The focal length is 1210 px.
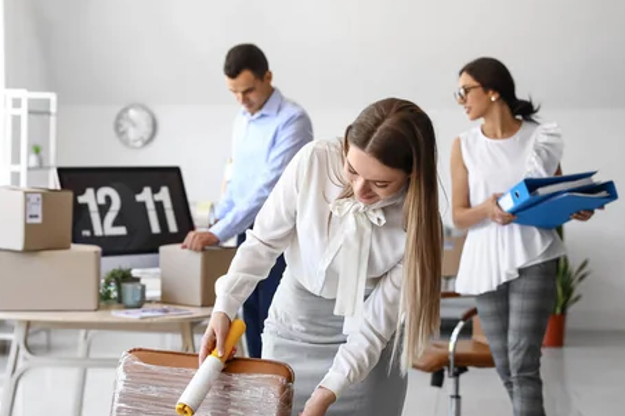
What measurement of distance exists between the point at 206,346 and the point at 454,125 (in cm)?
575

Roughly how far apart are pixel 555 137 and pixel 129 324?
149 cm

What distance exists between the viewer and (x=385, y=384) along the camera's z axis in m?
2.60

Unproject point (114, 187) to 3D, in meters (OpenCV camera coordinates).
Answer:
(-0.71, -0.07, 4.28)

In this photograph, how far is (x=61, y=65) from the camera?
25.6ft

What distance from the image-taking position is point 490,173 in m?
3.93

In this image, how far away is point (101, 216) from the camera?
13.9ft

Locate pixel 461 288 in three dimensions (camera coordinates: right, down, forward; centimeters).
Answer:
(48, 26, 388)

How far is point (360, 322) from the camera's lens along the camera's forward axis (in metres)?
2.49

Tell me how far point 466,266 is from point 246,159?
3.76 ft

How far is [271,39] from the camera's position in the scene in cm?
760

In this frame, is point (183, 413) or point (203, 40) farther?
point (203, 40)

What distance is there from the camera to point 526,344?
383cm

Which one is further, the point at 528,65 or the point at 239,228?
the point at 528,65

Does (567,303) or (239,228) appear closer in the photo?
(239,228)

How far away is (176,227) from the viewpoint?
434 cm

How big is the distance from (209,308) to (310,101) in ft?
13.9

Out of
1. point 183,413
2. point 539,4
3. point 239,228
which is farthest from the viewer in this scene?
point 539,4

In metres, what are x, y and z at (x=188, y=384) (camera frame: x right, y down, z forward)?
(-0.24, 0.34, 2.30)

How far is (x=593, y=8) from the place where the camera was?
732cm

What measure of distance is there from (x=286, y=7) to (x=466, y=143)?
11.9ft

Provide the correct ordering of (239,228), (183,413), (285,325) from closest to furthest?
1. (183,413)
2. (285,325)
3. (239,228)

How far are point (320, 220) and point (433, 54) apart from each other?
206 inches
